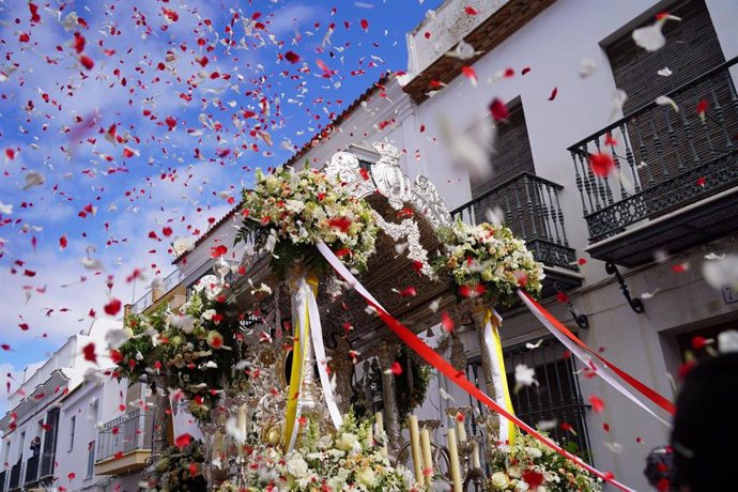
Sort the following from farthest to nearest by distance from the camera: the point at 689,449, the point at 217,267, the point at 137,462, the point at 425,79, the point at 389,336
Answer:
the point at 137,462 → the point at 425,79 → the point at 389,336 → the point at 217,267 → the point at 689,449

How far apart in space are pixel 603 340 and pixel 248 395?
4665mm

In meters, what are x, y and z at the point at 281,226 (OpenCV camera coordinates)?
(-0.72, -0.16, 5.20)

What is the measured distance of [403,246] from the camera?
19.8 ft

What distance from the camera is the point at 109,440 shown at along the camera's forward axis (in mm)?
21359

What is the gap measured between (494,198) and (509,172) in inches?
31.7

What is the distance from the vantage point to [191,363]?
6.80 metres

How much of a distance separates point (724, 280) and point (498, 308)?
6848 mm

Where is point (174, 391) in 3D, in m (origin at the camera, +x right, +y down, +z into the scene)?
(-2.23, 1.68, 7.22)

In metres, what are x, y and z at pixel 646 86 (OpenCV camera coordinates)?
(3.70, -2.13, 8.37)

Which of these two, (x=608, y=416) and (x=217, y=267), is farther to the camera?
(x=608, y=416)

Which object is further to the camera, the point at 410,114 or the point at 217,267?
the point at 410,114

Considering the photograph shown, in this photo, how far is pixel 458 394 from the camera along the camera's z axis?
9719mm

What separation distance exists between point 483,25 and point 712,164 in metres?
4.91

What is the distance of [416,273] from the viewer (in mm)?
6832

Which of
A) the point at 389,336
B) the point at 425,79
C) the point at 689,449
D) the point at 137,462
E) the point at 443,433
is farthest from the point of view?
the point at 137,462

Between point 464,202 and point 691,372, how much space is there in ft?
30.3

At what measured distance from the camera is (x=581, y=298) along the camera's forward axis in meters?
8.30

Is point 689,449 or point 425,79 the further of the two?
point 425,79

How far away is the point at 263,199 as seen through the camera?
209 inches

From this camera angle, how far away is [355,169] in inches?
231

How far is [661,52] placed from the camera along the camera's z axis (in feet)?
27.3

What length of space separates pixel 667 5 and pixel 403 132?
16.1 ft
